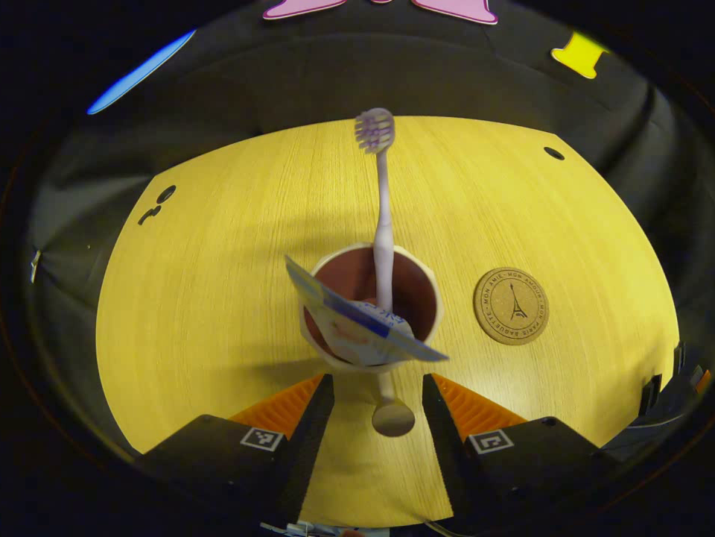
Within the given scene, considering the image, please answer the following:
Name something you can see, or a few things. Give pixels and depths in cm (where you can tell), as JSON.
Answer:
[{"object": "coaster", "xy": [511, 306], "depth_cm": 20.5}, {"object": "toothbrush", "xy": [383, 224]}, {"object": "toothpaste", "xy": [360, 327]}]

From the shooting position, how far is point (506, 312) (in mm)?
203

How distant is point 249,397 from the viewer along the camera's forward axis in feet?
0.613

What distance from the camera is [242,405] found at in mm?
183

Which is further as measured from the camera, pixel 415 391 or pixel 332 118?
pixel 332 118

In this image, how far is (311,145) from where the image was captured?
0.369 meters

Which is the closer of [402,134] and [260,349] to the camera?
[260,349]

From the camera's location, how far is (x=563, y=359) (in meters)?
0.167

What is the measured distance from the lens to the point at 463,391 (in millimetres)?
109

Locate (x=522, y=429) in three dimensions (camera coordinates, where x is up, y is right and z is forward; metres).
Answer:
(-0.074, 0.064, 0.056)

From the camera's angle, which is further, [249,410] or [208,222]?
[208,222]

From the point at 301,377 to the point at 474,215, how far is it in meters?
0.284

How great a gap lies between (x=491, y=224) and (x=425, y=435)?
27.5 cm

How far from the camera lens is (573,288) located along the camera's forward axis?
0.665 feet

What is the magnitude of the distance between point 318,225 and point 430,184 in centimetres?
16.5

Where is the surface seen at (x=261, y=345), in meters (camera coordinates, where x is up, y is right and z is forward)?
(-0.085, -0.097, 0.213)

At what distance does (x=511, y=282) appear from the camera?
21.8cm

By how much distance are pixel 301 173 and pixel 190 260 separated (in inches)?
8.48
